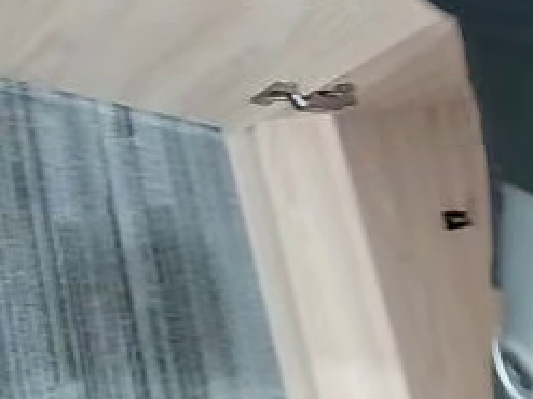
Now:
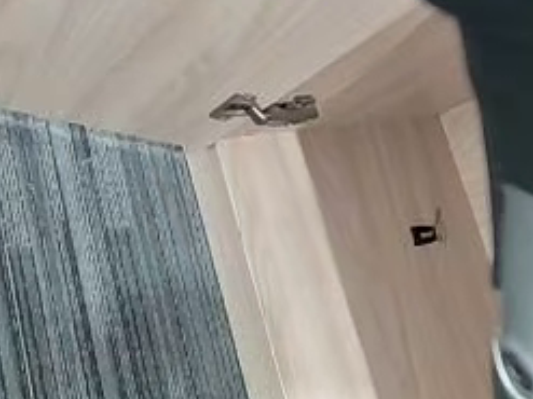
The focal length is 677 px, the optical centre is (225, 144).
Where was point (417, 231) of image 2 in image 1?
[449, 216]
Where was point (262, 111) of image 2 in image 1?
[303, 97]
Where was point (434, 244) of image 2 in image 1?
[466, 229]
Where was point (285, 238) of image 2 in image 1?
[320, 219]
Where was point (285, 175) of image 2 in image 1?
[322, 158]
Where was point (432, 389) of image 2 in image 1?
[458, 368]
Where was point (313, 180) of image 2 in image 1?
[349, 162]
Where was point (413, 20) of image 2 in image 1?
hidden
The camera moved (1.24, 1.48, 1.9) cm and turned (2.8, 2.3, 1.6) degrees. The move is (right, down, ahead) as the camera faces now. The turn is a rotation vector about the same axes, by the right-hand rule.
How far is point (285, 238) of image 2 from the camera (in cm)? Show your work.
Match in image 1: (320, 219)
Lens distortion: small
Corrected for the turn = (320, 219) rotated by (-2.8, -2.3, -1.6) degrees = (295, 250)
Shift in y = 250 − 238 = 12 px
Pixels from centre = 250 − 144 = 106 px
Depth = (focal length × move down − pixels from centre × move ahead) / shift = (677 × 1.48 − 106 × 1.9) / 12 = (1001.96 − 201.4) / 12 = 800.56 / 12 = 66.7 cm
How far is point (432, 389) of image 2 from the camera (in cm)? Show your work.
Match in image 1: (458, 368)
Lens distortion: small
Corrected for the turn = (458, 368) rotated by (-2.8, -2.3, -1.6) degrees = (438, 396)
Shift in y = 396 − 389 = 7 px, too small to triangulate
Depth by eye ≈ 69.6 cm
